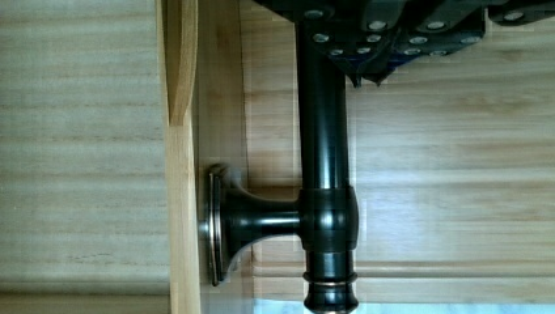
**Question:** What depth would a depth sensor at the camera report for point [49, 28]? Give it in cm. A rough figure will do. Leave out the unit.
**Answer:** 26

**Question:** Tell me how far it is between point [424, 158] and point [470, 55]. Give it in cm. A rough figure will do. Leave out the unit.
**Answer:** 6

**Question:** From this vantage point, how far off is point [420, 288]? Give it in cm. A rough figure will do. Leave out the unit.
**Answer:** 24

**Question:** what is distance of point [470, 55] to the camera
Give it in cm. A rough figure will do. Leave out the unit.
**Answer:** 23

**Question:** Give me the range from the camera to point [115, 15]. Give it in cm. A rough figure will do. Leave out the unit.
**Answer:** 25

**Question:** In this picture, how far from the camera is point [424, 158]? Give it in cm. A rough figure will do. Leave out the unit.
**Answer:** 23

